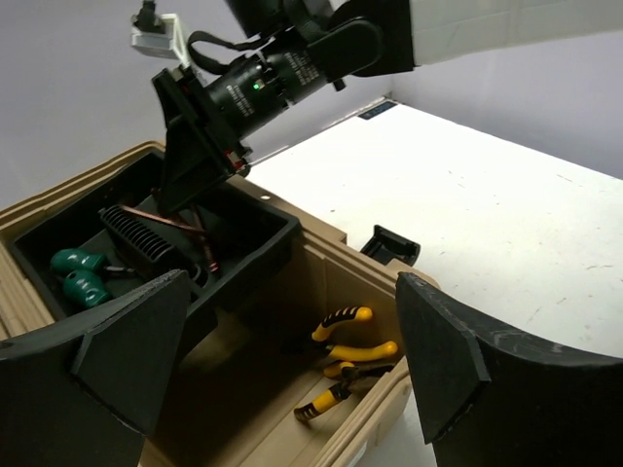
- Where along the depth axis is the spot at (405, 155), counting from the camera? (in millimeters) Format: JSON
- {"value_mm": 752}
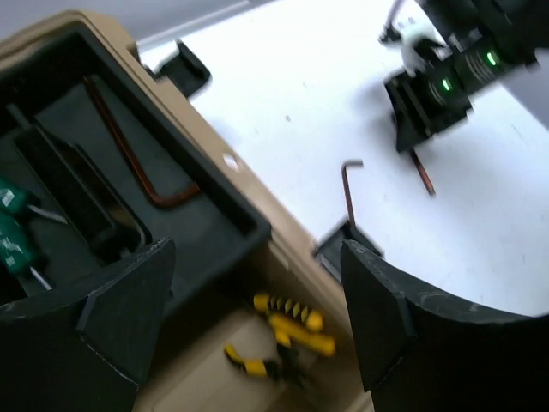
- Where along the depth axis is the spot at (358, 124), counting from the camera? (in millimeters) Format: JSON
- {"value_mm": 535}
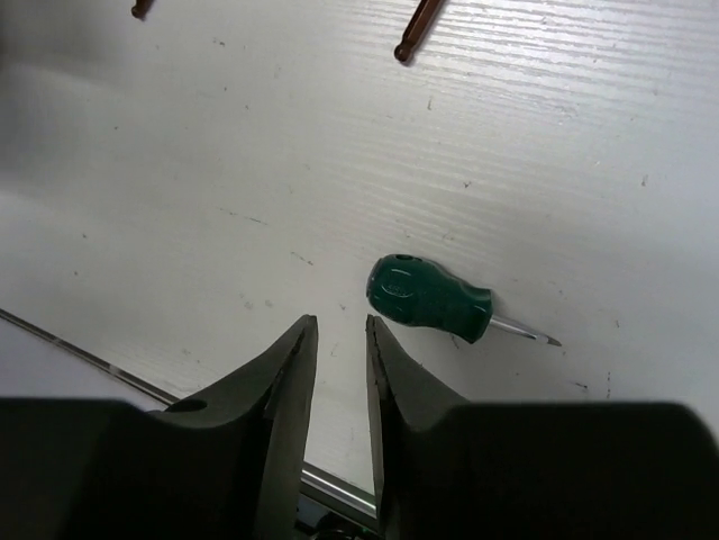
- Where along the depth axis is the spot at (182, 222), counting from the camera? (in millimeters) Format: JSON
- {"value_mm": 283}
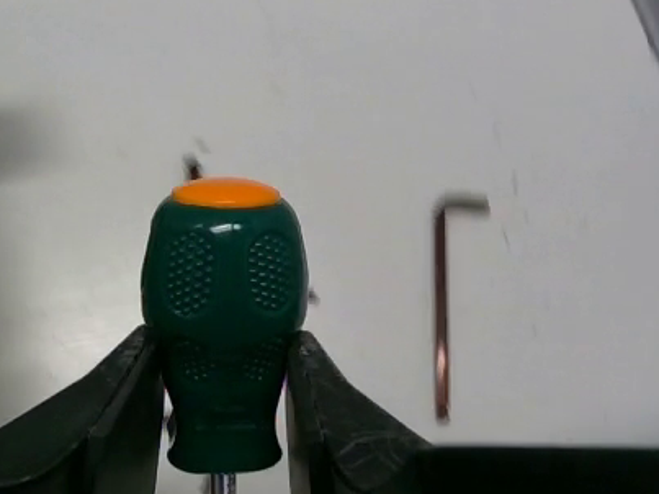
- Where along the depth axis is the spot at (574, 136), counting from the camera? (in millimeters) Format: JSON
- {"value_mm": 533}
